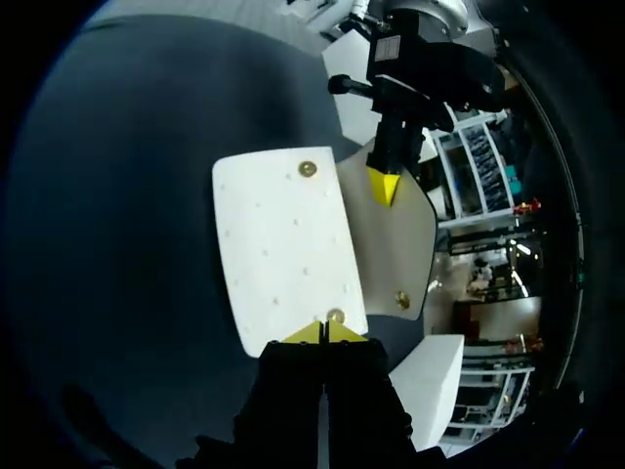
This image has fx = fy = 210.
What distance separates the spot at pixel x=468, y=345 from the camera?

Roughly 2.217 metres.

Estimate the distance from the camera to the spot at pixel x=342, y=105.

The camera is 0.419 metres from the spot at pixel x=342, y=105.

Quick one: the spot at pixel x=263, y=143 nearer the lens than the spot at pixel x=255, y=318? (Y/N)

N

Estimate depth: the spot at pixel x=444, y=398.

I'd say 0.337 metres.

